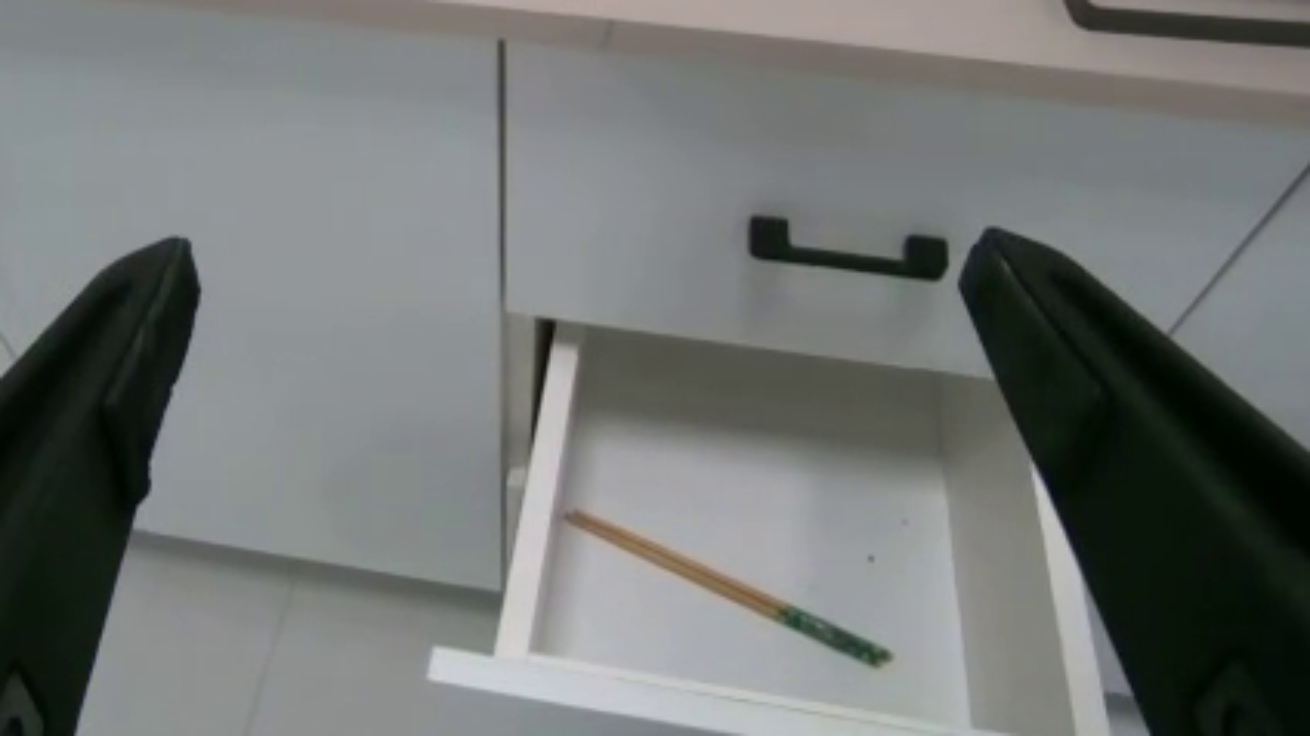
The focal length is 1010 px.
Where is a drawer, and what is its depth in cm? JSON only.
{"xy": [659, 149], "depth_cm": 50.8}
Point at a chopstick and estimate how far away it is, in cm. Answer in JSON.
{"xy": [653, 552], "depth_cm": 71.4}
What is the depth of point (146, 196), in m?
0.599
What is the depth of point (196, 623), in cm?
102.2
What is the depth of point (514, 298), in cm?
61.7
